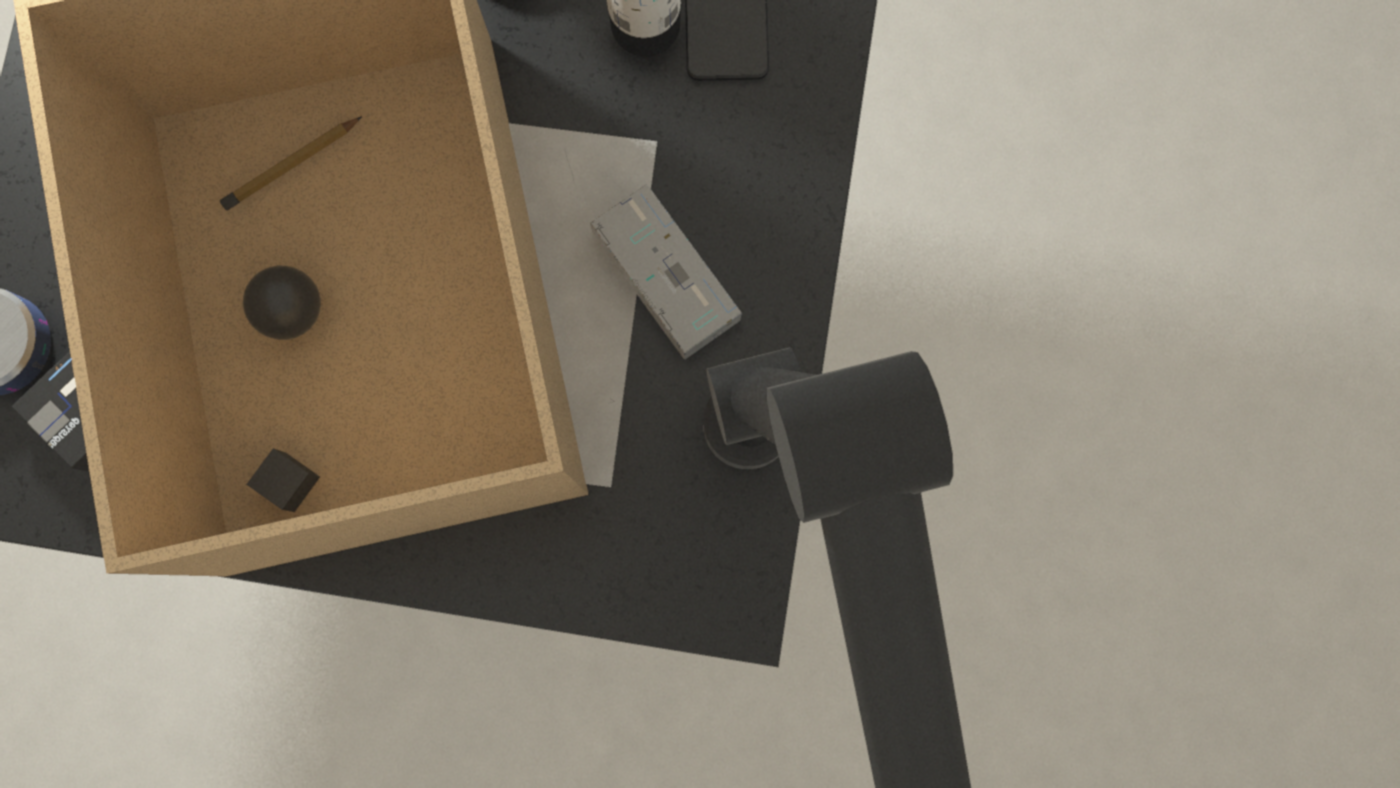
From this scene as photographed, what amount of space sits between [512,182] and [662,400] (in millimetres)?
219

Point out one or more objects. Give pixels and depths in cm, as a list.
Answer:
- box (665, 271): 108.0 cm
- pencil (287, 164): 111.1 cm

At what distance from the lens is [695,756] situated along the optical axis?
71.04 inches

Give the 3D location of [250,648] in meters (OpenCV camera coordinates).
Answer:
(-0.614, 0.348, 1.820)

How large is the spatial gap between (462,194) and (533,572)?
0.321m

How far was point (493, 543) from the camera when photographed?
1080mm

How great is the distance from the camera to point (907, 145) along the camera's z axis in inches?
76.04

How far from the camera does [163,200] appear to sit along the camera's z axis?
1.104m

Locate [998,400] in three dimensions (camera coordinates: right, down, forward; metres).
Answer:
(0.421, 0.009, 1.878)

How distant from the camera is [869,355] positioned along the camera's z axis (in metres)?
1.886

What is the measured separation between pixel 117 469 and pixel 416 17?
0.419 metres

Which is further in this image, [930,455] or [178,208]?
[178,208]

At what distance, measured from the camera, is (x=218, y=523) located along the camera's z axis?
41.84 inches

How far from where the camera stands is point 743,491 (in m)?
1.088

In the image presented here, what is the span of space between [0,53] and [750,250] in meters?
1.394

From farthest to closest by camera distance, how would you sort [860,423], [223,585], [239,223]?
[223,585] → [239,223] → [860,423]

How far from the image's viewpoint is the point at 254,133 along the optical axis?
3.690 feet

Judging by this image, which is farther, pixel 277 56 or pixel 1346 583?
pixel 1346 583
